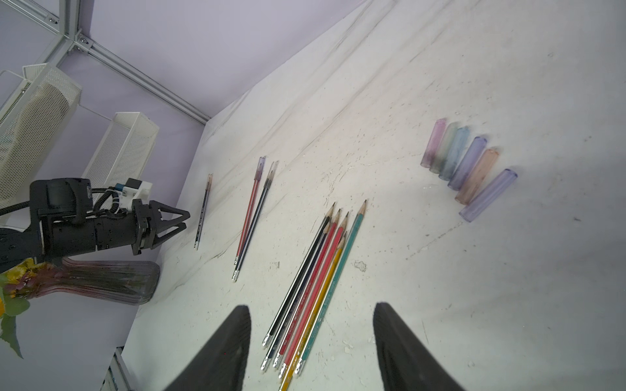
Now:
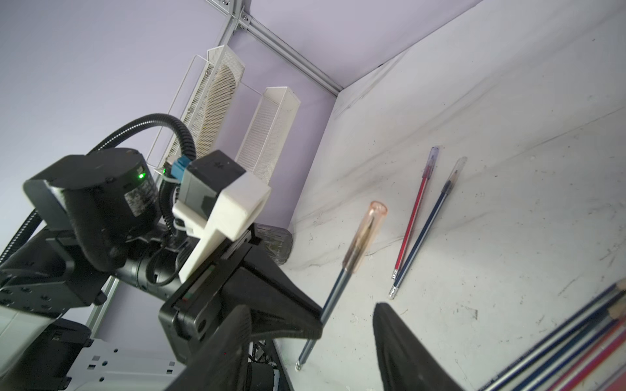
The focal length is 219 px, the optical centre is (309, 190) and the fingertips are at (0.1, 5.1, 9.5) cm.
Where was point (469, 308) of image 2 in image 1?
[275, 262]
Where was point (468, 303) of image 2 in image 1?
[275, 259]
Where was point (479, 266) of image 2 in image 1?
[281, 231]
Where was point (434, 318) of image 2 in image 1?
[258, 280]
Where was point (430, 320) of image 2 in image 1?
[256, 284]
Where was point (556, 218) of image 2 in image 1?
[311, 187]
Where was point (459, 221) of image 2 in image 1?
[273, 205]
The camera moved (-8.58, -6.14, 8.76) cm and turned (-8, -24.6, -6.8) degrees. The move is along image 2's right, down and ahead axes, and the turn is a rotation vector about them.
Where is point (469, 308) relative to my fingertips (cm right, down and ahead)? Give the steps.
Match in image 1: (275, 262)
Lens distortion: small
With the camera's turn undone = (275, 262) rotated by (8, 24.6, 6.8) degrees = (364, 231)
Disparity in x = 364 - 469 = -105 px
Pixels from centre = 364 - 309 = 55 px
Depth = (focal length * move right - pixels from centre * move ahead) / disparity = (219 * (-8.58) - 55 * 8.76) / (-105) = (-1879.02 - 481.8) / (-105) = -2360.82 / (-105) = 22.5 cm
Right of the camera ~ 16.5 cm
Down from the camera ~ 11.3 cm
From the fingertips = (right, down, depth) - fingertips = (16.5, 11.3, 22.5) - (0.1, 5.1, 9.5) = (16.4, 6.2, 13.0) cm
Is that point where the fingertips would close? no
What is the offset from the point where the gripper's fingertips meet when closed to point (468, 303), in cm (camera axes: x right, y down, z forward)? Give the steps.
Match in image 1: (275, 259)
Lens distortion: small
With the camera's turn undone = (275, 259) rotated by (8, 24.6, 6.8) degrees = (364, 228)
Disparity in x = 364 - 468 = -104 px
Pixels from centre = 364 - 309 = 55 px
Depth = (focal length * move right - pixels from centre * move ahead) / disparity = (219 * (-8.58) - 55 * 8.76) / (-104) = (-1879.02 - 481.8) / (-104) = -2360.82 / (-104) = 22.7 cm
Right of the camera ~ 16.5 cm
Down from the camera ~ 10.9 cm
From the fingertips = (right, down, depth) - fingertips = (16.5, 10.9, 22.7) - (0.1, 5.1, 9.5) = (16.4, 5.8, 13.2) cm
Is that point where the fingertips would close? no
